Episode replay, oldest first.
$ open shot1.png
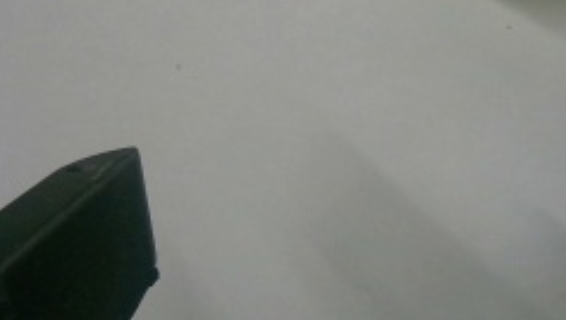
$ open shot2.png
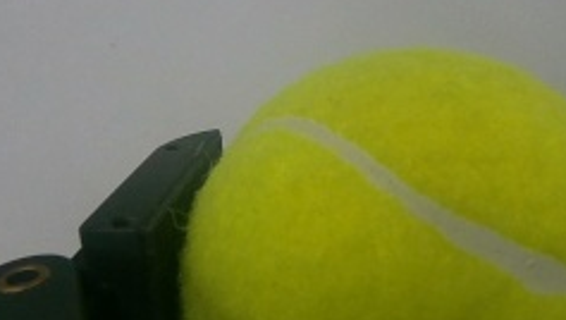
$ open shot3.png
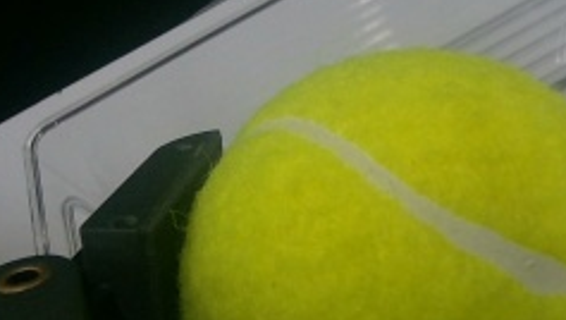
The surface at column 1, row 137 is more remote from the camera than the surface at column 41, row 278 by 10.4 inches.
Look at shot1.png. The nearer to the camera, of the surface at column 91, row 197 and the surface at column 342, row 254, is the surface at column 91, row 197.
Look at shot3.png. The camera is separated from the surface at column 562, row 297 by 2.2 inches.
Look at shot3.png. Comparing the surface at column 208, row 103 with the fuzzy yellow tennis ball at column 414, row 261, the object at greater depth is the surface at column 208, row 103.
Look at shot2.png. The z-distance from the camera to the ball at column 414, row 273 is 2.3 inches.
